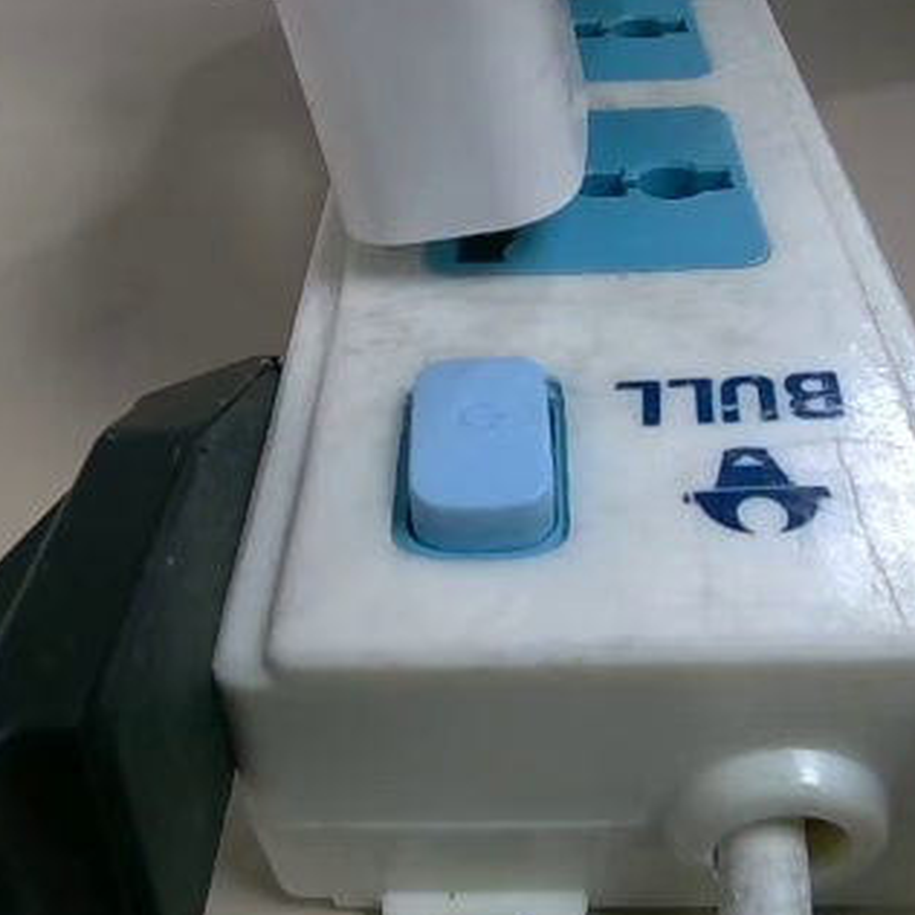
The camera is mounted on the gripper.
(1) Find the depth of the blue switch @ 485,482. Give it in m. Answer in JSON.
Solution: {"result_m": 0.083}
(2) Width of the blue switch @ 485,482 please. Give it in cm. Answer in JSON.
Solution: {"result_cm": 1.1}
